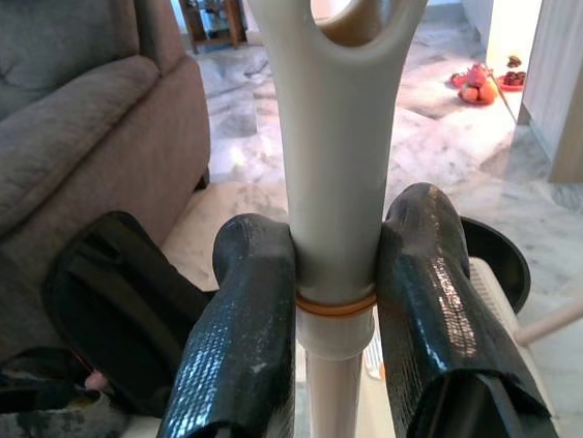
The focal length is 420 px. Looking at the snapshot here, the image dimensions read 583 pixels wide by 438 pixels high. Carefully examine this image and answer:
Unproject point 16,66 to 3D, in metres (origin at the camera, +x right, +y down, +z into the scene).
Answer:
(-0.679, -0.377, 1.062)

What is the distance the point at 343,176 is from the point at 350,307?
0.035 m

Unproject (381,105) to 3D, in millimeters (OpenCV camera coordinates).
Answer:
(15, -19, 71)

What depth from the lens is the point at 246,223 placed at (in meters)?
0.100

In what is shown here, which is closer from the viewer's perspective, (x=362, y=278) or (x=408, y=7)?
(x=408, y=7)

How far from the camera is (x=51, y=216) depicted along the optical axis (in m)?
0.810

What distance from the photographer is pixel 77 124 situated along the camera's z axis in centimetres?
86.3

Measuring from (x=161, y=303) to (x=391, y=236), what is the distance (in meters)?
0.881

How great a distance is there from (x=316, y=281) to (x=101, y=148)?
3.025 feet

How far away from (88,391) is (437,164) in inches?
47.09

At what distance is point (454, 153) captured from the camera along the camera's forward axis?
4.819 feet

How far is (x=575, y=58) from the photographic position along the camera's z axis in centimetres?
108.2

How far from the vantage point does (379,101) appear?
70mm

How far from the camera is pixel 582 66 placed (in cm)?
104.9

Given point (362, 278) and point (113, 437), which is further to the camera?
point (113, 437)

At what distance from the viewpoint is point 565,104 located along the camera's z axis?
1144 millimetres

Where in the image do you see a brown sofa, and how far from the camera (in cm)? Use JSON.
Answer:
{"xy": [65, 133], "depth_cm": 84.6}

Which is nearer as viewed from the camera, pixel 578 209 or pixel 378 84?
pixel 378 84
